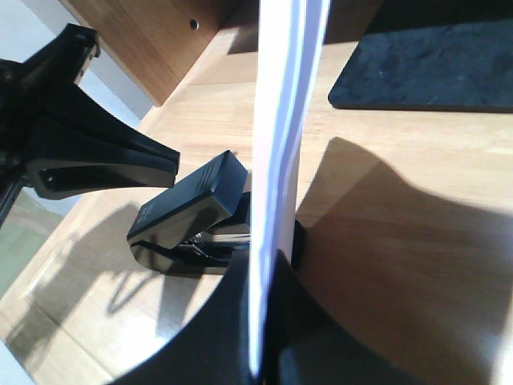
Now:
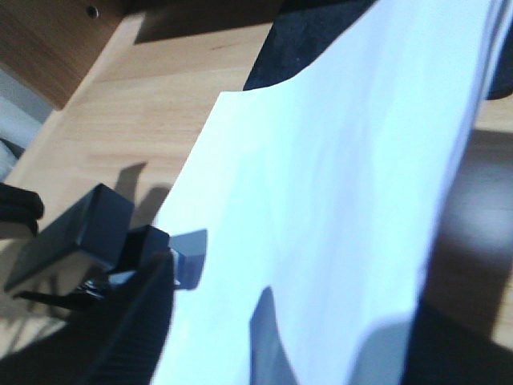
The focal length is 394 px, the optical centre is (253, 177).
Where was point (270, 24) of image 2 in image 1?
[356, 43]
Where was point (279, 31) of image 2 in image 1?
[364, 48]
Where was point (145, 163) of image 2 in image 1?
[235, 153]
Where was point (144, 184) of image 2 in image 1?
hidden
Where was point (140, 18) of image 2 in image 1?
[234, 32]
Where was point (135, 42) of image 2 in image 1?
[228, 53]
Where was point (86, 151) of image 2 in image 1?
[182, 140]
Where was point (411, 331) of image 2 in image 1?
on the gripper
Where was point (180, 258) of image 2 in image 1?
hidden
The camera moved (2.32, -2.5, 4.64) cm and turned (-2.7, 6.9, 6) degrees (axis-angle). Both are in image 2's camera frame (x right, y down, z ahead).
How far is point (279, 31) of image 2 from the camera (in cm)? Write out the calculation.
Match in image 1: (364, 48)
Lens distortion: small
With the camera's turn undone = (364, 48) rotated by (2.7, -6.9, -6) degrees = (301, 22)
Disparity in x = 301 - 279 = 22 px
Pixels from centre = 301 - 253 = 48 px
Depth = (focal length * move right - pixels from centre * move ahead) / disparity = (394 * 2.32 - 48 * 4.64) / 22 = (914.08 - 222.72) / 22 = 691.36 / 22 = 31.4 cm
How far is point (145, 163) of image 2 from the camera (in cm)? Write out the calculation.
Match in image 1: (235, 153)
Lens distortion: small
With the camera's turn undone = (235, 153) rotated by (2.7, -6.9, -6) degrees = (183, 138)
Disparity in x = 183 - 145 = 38 px
Pixels from centre = 183 - 253 = -70 px
Depth = (focal length * move right - pixels from centre * move ahead) / disparity = (394 * 2.32 - (-70) * 4.64) / 38 = (914.08 - (-324.8)) / 38 = 1238.88 / 38 = 32.6 cm
